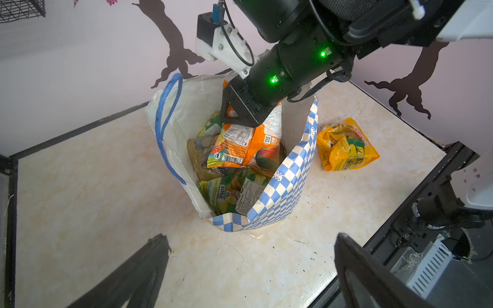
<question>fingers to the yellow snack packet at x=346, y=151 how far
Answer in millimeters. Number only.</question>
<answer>438</answer>
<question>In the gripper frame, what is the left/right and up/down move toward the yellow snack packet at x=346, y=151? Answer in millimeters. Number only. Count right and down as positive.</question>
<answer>256, 122</answer>
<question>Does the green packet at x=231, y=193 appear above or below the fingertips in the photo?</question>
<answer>above</answer>
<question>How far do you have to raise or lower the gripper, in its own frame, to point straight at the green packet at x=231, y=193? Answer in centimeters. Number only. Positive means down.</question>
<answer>16.0</answer>
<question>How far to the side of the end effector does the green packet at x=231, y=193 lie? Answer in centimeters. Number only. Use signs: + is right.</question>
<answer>-3.5</answer>
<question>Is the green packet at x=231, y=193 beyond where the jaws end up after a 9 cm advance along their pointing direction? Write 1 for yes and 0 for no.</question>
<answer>1</answer>
